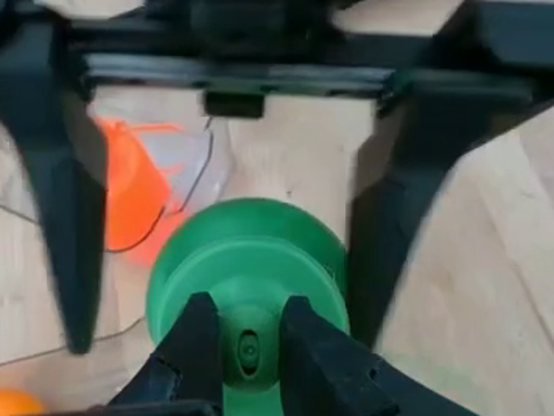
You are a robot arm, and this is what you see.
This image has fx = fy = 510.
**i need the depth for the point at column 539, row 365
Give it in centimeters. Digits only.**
38.1

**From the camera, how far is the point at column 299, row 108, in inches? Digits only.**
19.4

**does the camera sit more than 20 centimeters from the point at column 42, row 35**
No.

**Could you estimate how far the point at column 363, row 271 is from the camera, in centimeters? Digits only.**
13.6

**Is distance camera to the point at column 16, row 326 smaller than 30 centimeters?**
No.

